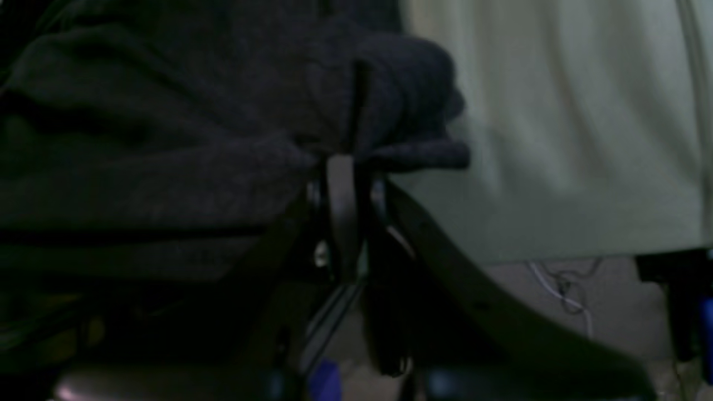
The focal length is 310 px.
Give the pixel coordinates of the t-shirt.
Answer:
(390, 83)

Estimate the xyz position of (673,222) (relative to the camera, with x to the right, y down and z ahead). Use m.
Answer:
(0.179, 0.012, 0.170)

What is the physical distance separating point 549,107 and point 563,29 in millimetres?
45

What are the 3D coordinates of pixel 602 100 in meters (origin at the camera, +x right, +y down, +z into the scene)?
(0.141, -0.058, 0.174)

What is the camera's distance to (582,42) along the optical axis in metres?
0.174

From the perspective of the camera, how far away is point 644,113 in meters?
0.170

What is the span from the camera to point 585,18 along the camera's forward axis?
0.568 ft

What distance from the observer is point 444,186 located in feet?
0.641

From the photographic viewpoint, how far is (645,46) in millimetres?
167

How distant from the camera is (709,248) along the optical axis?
0.173m

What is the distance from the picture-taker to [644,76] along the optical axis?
169mm

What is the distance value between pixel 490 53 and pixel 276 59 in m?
0.134

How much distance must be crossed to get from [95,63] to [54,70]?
0.029 m

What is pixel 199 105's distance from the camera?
201 millimetres

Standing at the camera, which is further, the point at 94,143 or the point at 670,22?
the point at 94,143

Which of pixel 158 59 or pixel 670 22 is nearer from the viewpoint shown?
pixel 670 22
